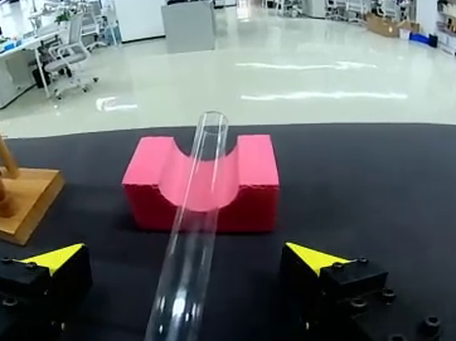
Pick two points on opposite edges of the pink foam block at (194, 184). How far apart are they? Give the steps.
Physical size ~ 7.8 cm
Opposite edges: (124, 186), (277, 182)
Apparent size = sqrt((277 - 124)**2 + (186 - 182)**2) = 153 px
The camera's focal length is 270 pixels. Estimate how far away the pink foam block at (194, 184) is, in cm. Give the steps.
Distance from the camera = focal length * physical size / apparent size = 270 * 7.8 / 153 = 13.8 cm
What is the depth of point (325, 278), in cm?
6.8
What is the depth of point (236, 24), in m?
4.708
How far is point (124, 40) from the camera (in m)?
4.700
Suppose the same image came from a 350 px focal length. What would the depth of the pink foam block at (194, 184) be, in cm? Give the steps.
Distance from the camera = focal length * physical size / apparent size = 350 * 7.8 / 153 = 17.8 cm
